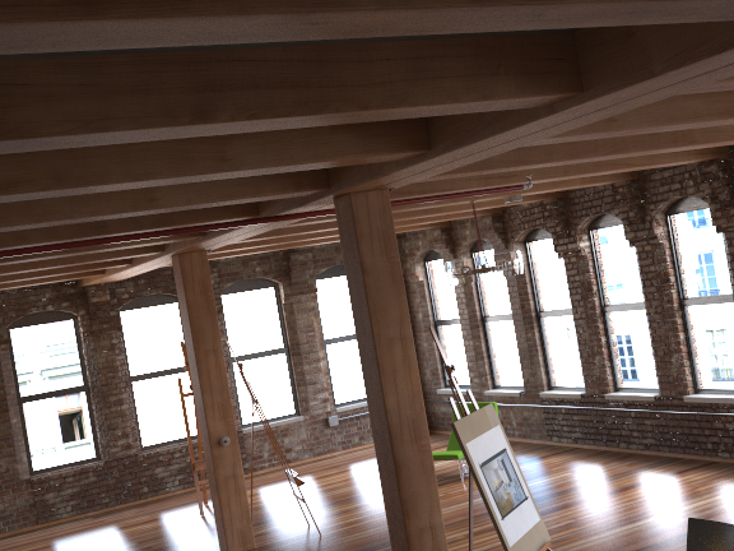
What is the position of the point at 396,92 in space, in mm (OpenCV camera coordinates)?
(120, -724, 4471)

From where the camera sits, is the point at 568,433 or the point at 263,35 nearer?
the point at 263,35

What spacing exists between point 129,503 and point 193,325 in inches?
211

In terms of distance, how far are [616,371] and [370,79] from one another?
967cm

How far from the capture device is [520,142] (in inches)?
239

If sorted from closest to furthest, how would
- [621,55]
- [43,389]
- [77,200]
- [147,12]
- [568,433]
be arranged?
[147,12]
[621,55]
[77,200]
[568,433]
[43,389]

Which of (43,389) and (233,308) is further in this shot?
(233,308)

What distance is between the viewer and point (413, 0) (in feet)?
9.39

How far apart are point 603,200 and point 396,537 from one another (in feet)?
20.6

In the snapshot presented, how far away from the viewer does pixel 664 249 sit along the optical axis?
12.1 m

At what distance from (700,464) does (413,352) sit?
535cm

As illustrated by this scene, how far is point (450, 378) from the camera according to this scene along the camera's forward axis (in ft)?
23.0

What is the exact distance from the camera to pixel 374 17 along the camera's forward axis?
289cm

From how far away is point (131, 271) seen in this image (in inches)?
538

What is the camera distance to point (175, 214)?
859 centimetres

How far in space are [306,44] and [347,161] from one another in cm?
178

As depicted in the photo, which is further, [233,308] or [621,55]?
[233,308]

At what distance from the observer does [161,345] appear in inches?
651

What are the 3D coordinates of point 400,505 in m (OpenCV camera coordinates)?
(0.23, 1.54, 7.56)

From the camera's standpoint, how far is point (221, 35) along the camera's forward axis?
285 centimetres

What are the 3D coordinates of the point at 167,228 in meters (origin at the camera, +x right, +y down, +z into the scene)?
(-1.50, -0.35, 8.72)

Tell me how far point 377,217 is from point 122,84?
12.2ft

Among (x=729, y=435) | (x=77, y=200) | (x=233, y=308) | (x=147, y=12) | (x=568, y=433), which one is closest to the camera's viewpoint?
(x=147, y=12)
